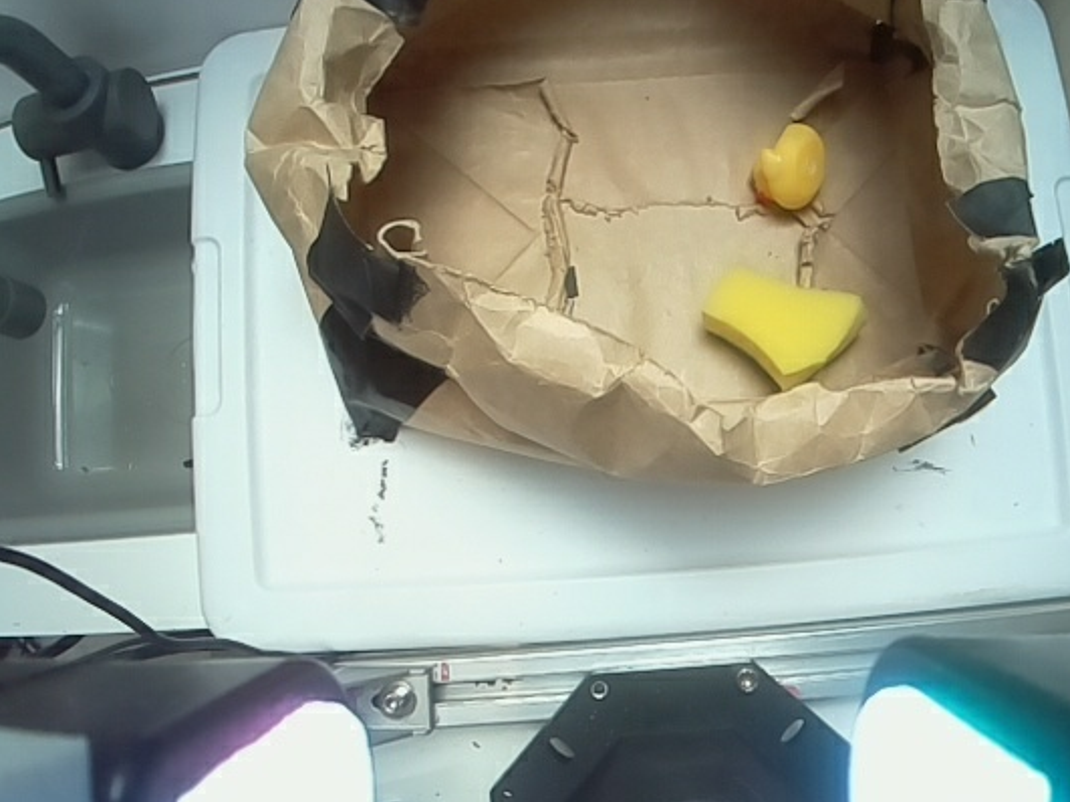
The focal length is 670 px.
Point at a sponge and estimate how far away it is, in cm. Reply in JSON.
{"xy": [784, 325], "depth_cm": 28.4}
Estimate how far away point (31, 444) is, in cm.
33.0
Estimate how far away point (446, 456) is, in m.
0.309
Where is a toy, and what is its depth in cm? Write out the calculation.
Pixel: (788, 168)
Edge pixels: (754, 167), (825, 167)
Size in pixels = 825 − 754 = 71 px
True size ≈ 3.1 cm
Depth = focal length × true size ÷ size in pixels = 670 × 3.1 ÷ 71 = 29.3 cm
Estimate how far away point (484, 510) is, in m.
0.307
